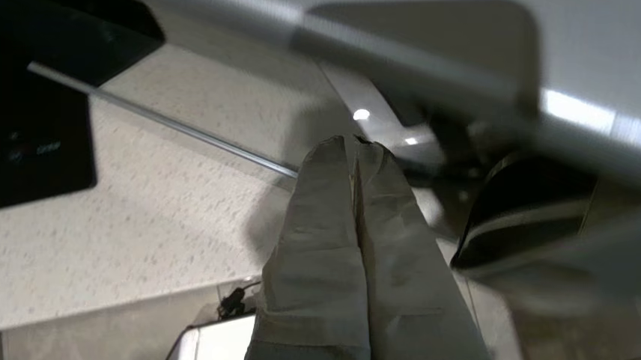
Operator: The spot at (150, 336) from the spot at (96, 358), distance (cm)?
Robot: 14.6 centimeters.
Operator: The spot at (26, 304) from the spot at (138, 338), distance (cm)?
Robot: 82.0 centimeters.
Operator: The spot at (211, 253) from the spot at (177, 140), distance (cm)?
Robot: 9.6 centimeters.
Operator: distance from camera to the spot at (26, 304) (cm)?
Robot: 37.9 centimeters.
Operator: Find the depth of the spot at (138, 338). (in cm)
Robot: 112.6 centimeters.
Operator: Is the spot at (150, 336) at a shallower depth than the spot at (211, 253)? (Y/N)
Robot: N.
